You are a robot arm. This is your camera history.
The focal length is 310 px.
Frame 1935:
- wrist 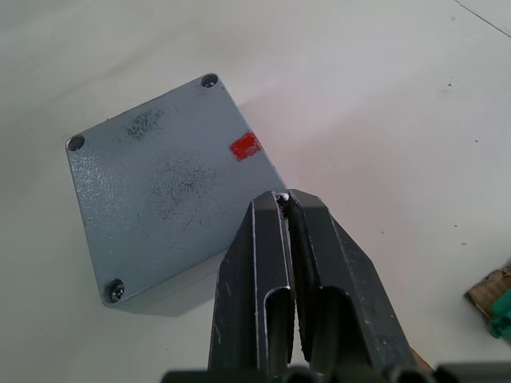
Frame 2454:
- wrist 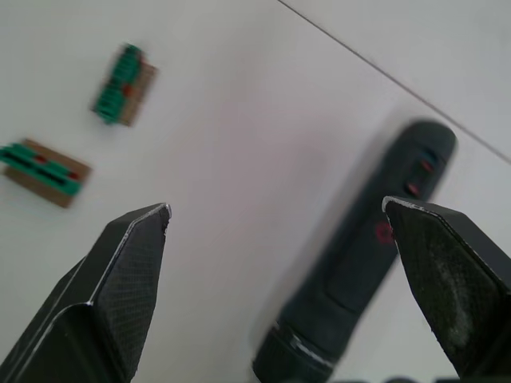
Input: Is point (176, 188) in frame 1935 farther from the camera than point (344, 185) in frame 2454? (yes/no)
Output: no
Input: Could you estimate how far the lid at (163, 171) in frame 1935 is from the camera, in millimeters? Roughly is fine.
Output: approximately 116 mm
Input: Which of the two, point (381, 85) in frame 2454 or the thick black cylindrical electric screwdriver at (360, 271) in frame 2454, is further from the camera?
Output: point (381, 85) in frame 2454
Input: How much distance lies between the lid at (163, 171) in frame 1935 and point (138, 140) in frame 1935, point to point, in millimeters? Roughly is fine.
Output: approximately 21 mm
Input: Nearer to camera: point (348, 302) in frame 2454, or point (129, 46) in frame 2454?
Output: point (348, 302) in frame 2454
